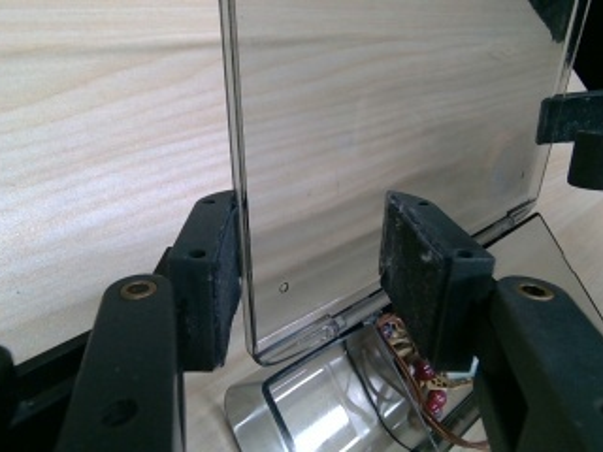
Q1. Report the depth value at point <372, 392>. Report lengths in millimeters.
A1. 181

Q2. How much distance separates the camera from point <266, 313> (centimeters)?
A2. 11.7

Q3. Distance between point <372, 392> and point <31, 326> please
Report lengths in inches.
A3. 5.4

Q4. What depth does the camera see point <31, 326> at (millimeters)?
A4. 128

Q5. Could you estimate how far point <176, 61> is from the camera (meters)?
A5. 0.197

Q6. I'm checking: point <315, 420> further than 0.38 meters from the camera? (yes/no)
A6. No.

